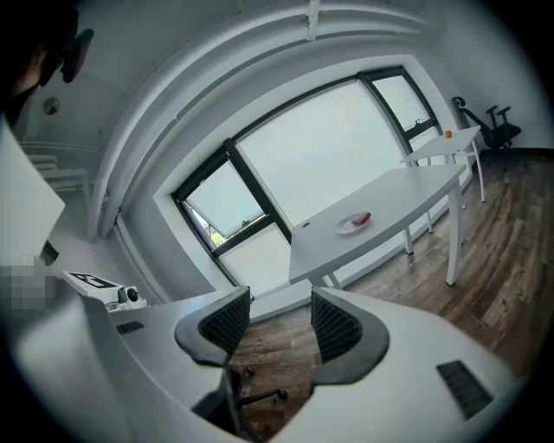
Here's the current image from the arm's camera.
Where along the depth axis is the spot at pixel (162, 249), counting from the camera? Depth: 52.3 inches.
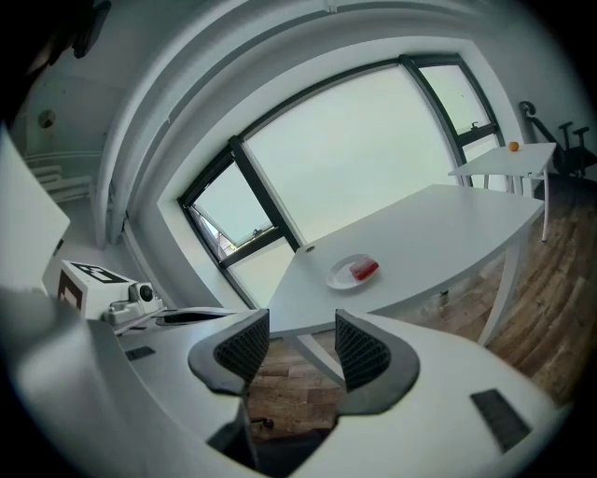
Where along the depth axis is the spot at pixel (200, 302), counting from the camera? Depth: 50.9 inches.
